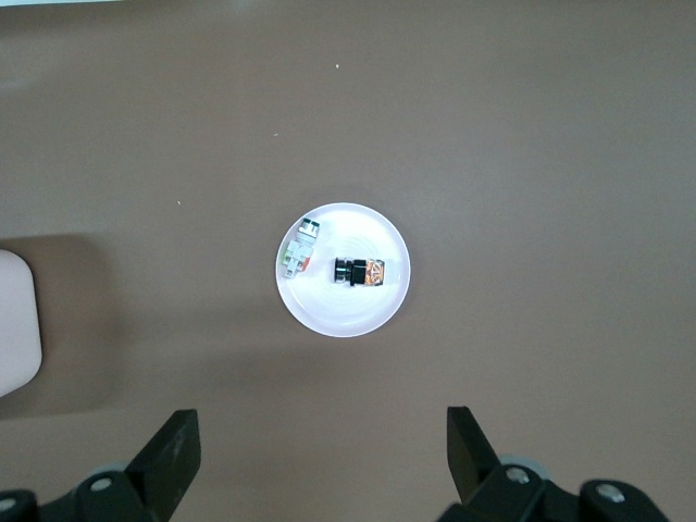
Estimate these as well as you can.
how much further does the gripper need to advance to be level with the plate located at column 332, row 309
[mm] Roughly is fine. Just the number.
427
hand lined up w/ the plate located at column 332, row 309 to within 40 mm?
No.
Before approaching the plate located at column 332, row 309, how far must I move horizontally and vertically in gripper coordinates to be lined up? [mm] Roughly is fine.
left by 11, then down by 56
